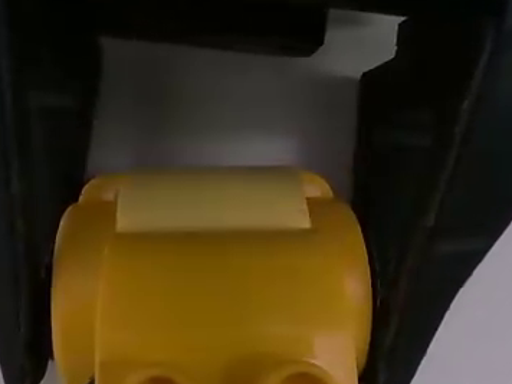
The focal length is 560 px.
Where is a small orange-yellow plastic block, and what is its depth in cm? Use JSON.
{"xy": [212, 289], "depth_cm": 7.2}
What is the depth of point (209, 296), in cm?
7.1
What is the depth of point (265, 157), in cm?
13.4
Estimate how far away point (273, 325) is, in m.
0.07
